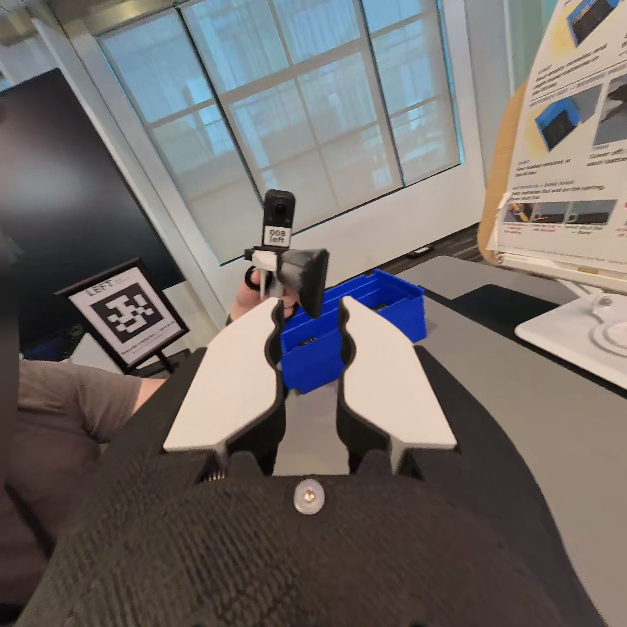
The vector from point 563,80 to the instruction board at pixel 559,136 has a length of 0.06 m.
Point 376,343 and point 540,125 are 0.41 m apart.
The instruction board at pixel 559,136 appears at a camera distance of 0.30 m.
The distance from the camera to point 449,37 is 2.51 m.
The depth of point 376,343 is 0.10 m.
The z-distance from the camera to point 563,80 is 0.29 m.
